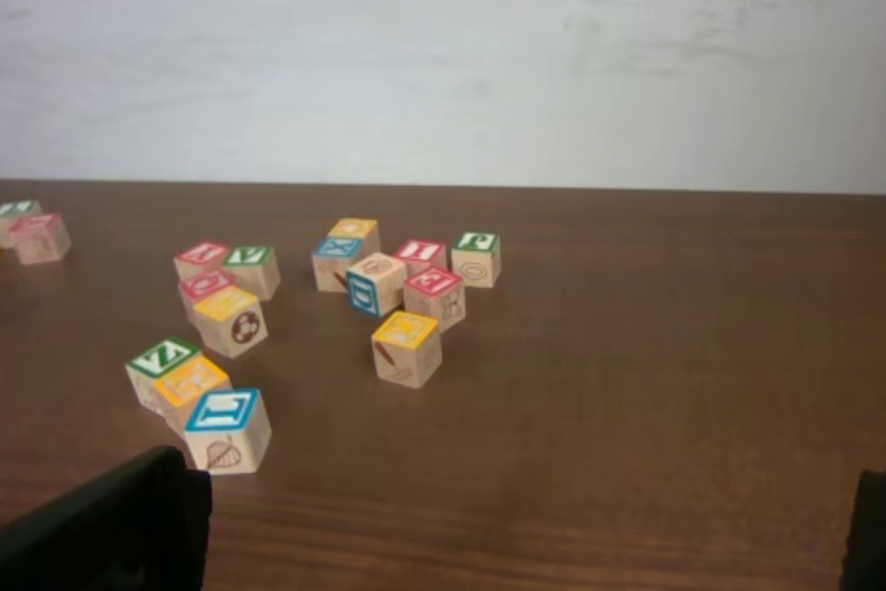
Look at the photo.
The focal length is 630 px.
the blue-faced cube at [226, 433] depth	30.3cm
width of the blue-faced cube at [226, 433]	4.1cm
